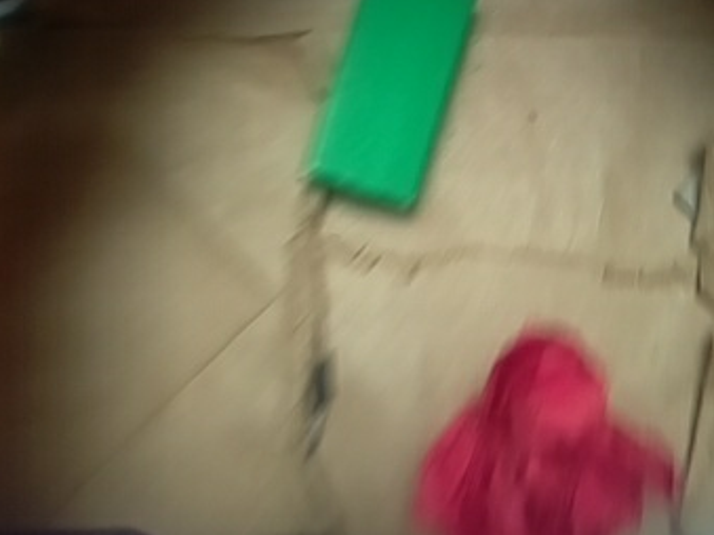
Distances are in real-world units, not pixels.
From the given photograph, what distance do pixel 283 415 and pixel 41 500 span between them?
0.071 meters

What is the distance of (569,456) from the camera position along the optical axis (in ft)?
0.498

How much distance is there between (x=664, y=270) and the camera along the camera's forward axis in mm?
181

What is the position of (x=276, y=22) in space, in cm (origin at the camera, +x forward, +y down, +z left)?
(19.8, -6.7, 2.2)

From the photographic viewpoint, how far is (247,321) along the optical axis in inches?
7.49

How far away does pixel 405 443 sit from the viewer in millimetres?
182

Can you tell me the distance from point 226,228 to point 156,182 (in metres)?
0.023

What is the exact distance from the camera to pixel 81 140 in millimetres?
201

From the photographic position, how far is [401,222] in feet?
0.625

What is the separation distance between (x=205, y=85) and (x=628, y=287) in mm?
128

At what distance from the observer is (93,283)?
0.195 m

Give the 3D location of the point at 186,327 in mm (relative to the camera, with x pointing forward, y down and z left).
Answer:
(192, 16, 46)

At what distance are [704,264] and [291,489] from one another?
0.126 m

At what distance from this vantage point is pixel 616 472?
155 mm

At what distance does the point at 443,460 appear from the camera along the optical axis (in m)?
0.171

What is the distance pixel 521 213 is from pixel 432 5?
0.059 m

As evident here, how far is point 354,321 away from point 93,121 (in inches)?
3.60

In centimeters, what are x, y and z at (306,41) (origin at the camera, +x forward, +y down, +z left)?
(19.7, -6.2, 1.4)
